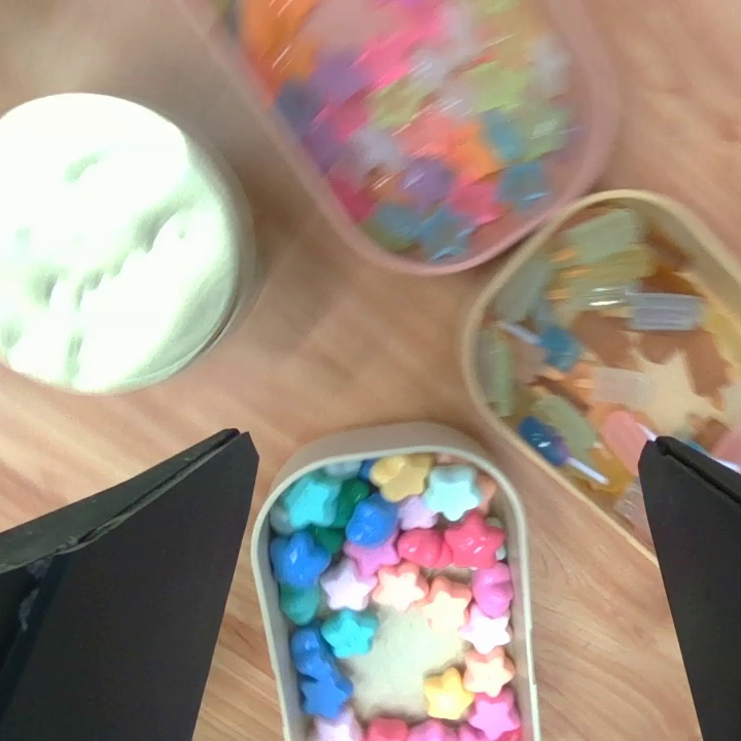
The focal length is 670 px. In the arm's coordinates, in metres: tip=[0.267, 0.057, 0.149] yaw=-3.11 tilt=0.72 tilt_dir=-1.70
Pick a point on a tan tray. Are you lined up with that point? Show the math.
Tan tray: at (406, 438)
Where the gripper would land if lowered vertically: (406, 355)
Gap right in the image ≈ -0.003 m
Gap up in the image ≈ -0.028 m
Image right, in the arm's axes = (cos(yaw), sin(yaw)) = (cos(-3.11), sin(-3.11)) = (-1.000, -0.032)
Image up, in the arm's axes = (-sin(yaw), cos(yaw)) = (0.032, -1.000)
Move = gap right * image right + gap up * image up = -0.003 * (-1.000, -0.032) + (-0.028) * (0.032, -1.000) = (0.002, 0.028) m
Target = tip + move = (0.267, 0.057) + (0.002, 0.028) = (0.269, 0.085) m
Distance to move = sqrt(0.002^2 + 0.028^2) = 0.028 m
Lined up (within 0.02 m)? 0.028 >= 0.02, so no
